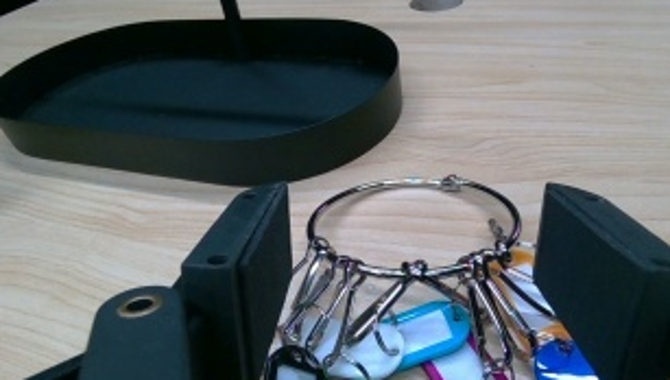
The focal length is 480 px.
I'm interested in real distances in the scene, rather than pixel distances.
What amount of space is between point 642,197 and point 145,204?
0.809 feet

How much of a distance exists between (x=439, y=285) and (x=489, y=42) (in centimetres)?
25.3

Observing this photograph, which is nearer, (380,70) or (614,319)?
(614,319)

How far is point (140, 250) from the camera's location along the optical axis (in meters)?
0.234

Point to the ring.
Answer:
[415,193]

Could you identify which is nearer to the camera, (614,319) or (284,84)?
(614,319)

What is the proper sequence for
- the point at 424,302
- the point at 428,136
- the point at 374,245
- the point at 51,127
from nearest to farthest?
the point at 424,302 → the point at 374,245 → the point at 428,136 → the point at 51,127

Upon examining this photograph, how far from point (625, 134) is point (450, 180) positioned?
102mm

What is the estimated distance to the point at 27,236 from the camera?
25.8 cm

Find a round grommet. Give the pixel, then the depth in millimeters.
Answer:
(437, 3), 435 millimeters

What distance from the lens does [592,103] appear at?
26.6cm

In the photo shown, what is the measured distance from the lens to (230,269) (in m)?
0.073

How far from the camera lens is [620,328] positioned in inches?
2.79

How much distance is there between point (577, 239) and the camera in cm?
8.3

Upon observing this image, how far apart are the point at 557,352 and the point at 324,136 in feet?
0.483

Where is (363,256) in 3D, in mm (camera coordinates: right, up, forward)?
(13, -29, 205)

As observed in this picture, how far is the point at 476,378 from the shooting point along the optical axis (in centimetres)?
14.8

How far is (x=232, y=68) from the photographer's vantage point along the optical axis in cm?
38.1

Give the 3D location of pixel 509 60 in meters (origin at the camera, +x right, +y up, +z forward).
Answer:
(0.122, 0.091, 0.324)
